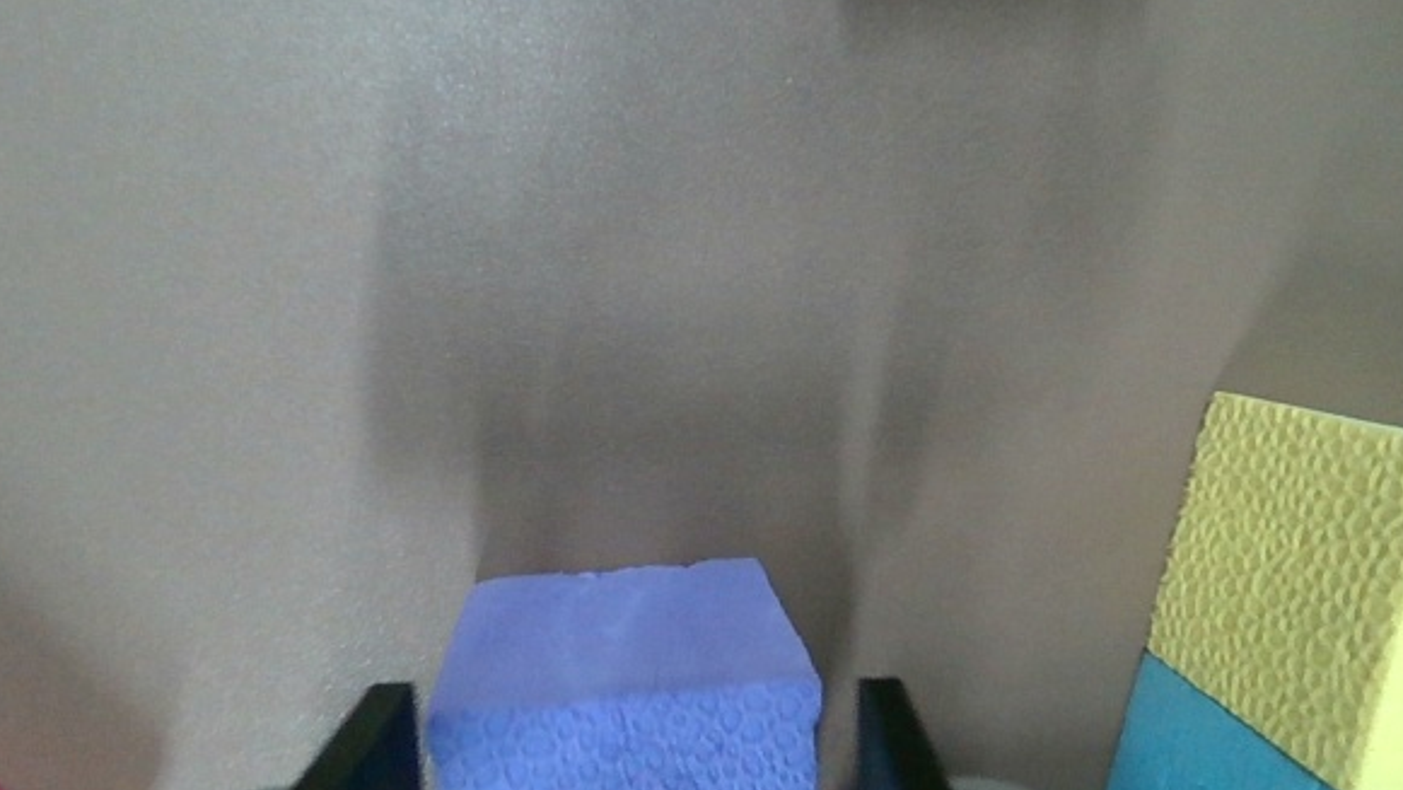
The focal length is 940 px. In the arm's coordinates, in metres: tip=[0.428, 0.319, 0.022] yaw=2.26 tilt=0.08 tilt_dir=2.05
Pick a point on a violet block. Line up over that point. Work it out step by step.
Violet block: at (624, 779)
Going straight down, the gripper lands at: (639, 708)
Error right in the picture ≈ -0.003 m
Error up in the picture ≈ 0.006 m (measured parallel to the ground, though from here the point appears below the landing spot)
Picture right, in the arm's axes = (cos(yaw), sin(yaw)) = (cos(2.26), sin(2.26)) = (-0.636, 0.772)
Picture up, in the arm's axes = (-sin(yaw), cos(yaw)) = (-0.772, -0.636)
Move = error right × picture right + error up × picture up = -0.003 × (-0.636, 0.772) + 0.006 × (-0.772, -0.636) = (-0.003, -0.006) m
Target = tip + move = (0.428, 0.319) + (-0.003, -0.006) = (0.425, 0.313) m
Length of the move = √((-0.003)² + (-0.006)²) = 0.007 m
Lined up before the move (within 0.02 m)? 0.007 < 0.02, so yes
